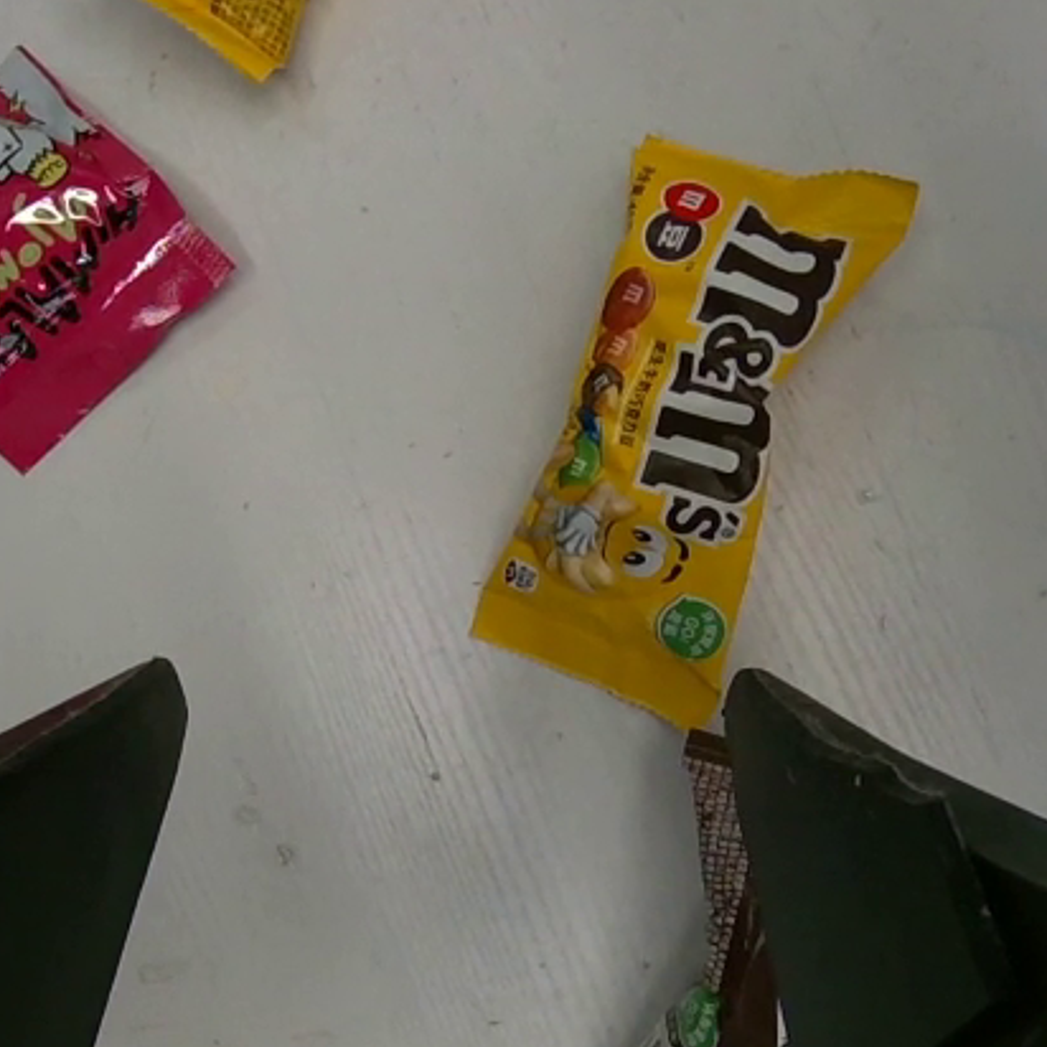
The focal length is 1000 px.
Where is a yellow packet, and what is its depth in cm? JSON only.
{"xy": [621, 580], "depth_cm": 23.4}
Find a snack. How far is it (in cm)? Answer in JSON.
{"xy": [54, 255], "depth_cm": 26.8}
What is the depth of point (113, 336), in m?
0.272
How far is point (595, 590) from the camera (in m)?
0.237
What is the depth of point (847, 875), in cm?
10.2
